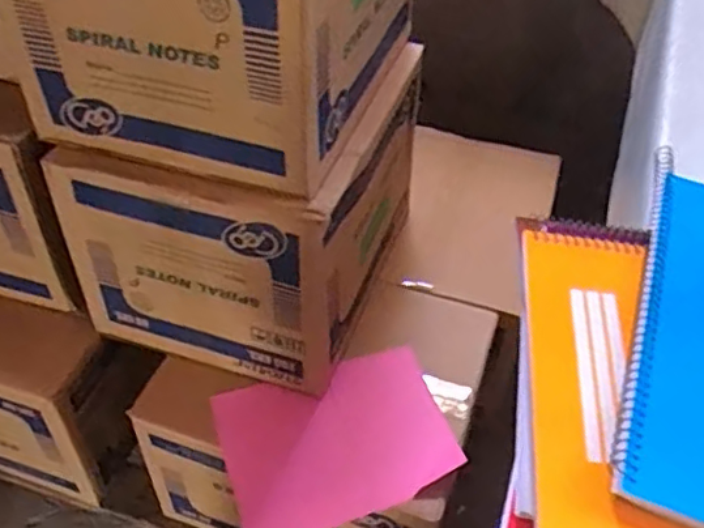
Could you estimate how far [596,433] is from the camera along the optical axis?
374mm

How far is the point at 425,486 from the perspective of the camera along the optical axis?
0.857 m

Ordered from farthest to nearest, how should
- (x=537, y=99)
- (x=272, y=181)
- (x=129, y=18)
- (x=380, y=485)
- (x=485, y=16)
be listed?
(x=537, y=99) > (x=485, y=16) > (x=380, y=485) > (x=272, y=181) > (x=129, y=18)

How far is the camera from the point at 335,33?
70.5 centimetres

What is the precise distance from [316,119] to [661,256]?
38.7cm

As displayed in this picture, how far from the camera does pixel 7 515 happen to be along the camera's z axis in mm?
1194

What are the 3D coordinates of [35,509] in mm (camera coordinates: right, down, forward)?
(-511, 396, 1196)

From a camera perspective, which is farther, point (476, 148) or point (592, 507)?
point (476, 148)

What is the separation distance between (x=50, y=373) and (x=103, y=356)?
2.89 inches

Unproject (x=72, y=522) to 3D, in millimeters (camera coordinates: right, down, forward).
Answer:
(-451, 417, 1195)

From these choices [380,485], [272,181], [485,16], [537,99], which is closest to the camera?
[272,181]

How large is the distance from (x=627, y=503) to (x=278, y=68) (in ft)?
1.595

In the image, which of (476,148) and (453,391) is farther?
(476,148)

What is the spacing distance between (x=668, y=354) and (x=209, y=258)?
547 mm

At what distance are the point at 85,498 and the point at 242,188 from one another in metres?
0.635

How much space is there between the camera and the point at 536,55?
61.13 inches

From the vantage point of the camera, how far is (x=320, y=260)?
0.820 metres

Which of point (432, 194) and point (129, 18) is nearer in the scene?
point (129, 18)

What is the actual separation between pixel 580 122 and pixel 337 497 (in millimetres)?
1119

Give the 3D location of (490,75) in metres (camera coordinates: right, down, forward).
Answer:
(0.296, -0.403, 1.581)

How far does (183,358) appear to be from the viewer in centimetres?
96.9

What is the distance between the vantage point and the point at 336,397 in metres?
0.927

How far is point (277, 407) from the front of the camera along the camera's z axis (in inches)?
36.31
